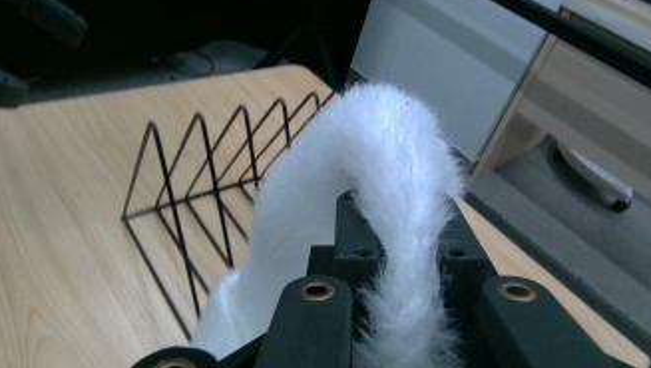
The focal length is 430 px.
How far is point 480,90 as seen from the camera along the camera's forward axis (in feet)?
4.86

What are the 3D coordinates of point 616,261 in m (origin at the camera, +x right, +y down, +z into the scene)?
(1.027, 0.274, 1.446)

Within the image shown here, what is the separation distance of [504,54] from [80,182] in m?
1.31

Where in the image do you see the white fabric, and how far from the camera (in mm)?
[387, 215], 94 mm

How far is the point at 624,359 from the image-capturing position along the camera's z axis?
42.7cm

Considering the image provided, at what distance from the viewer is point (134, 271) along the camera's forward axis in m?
0.40

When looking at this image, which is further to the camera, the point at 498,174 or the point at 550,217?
the point at 498,174

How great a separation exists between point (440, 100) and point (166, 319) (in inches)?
56.49

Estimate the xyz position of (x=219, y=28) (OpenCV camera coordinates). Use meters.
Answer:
(-0.411, -0.610, 1.743)

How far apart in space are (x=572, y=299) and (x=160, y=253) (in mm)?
451

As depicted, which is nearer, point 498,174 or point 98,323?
point 98,323

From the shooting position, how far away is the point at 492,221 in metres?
1.47

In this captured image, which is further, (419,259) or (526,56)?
(526,56)

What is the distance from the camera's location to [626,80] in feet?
3.83

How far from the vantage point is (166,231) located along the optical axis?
438 mm

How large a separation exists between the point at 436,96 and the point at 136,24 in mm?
1093

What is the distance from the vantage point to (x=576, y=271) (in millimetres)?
1369

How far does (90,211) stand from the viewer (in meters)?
0.44
